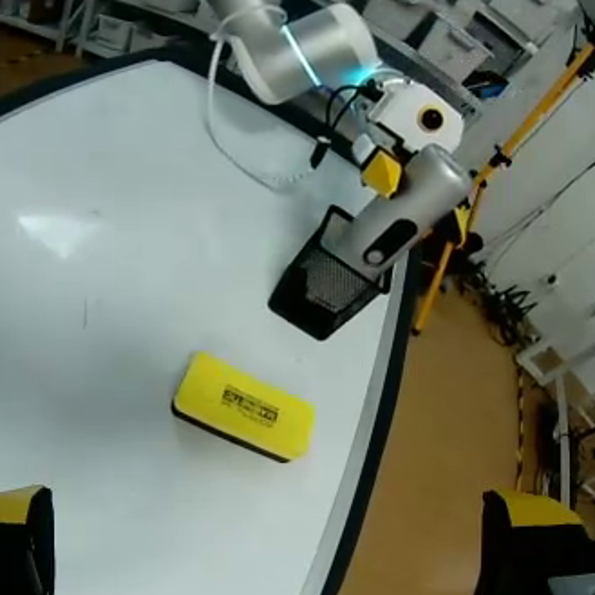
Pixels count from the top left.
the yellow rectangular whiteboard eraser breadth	0.052m
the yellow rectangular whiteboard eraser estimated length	0.107m
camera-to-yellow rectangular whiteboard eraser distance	0.280m
